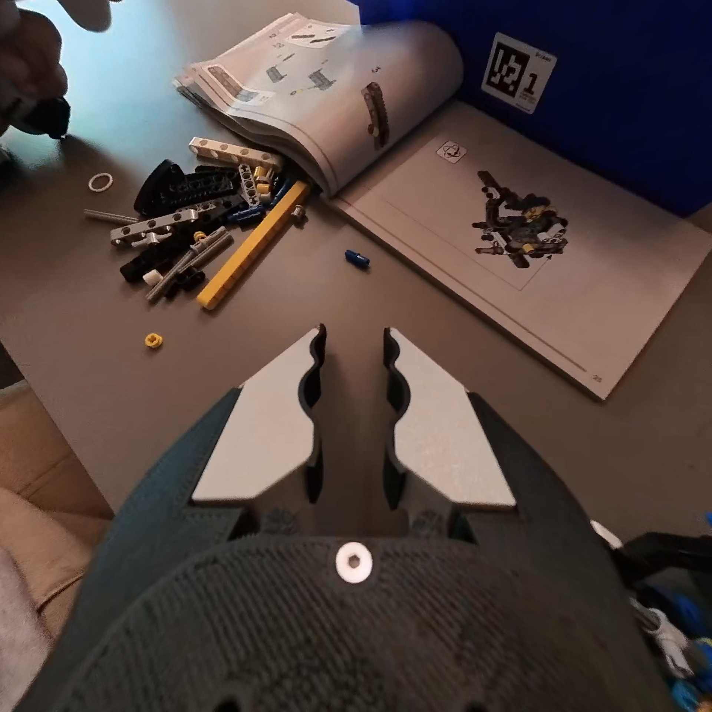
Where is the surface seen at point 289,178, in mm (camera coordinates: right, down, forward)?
(-45, -120, 202)

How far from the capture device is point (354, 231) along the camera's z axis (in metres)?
0.189

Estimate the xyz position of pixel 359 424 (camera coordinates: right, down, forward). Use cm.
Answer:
(0.2, 3.5, 15.1)

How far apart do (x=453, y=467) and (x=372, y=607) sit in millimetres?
34

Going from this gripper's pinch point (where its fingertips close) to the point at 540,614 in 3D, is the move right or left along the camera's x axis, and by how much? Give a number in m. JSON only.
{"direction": "right", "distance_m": 0.027}

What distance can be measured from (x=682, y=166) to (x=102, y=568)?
0.282m

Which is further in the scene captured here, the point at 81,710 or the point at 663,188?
the point at 663,188

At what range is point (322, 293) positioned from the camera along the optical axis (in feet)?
0.576

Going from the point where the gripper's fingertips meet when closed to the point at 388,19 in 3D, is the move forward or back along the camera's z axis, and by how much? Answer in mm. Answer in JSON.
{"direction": "forward", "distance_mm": 61}

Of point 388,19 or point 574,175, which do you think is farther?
point 388,19

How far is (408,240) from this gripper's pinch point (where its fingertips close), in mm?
70

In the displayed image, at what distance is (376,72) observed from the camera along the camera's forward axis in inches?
7.21

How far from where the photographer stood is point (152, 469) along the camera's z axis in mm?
69

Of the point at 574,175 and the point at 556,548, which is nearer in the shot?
the point at 556,548

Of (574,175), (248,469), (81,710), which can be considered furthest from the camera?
(574,175)

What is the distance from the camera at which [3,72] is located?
0.183m

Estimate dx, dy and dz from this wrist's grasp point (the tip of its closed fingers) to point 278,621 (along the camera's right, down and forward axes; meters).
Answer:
(-0.011, 0.053, -0.109)

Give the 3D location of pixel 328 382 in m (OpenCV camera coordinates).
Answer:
(-0.015, 0.014, 0.159)

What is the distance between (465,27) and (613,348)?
210 millimetres

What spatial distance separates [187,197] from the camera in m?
0.193

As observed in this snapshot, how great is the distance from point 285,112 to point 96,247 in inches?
5.81

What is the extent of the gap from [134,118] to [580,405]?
1.188ft

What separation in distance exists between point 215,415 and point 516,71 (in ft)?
0.833

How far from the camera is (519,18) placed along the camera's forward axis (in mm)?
163

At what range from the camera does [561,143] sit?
0.636ft

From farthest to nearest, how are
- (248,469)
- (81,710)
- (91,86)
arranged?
(91,86) → (248,469) → (81,710)

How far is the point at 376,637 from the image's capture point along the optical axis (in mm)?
42
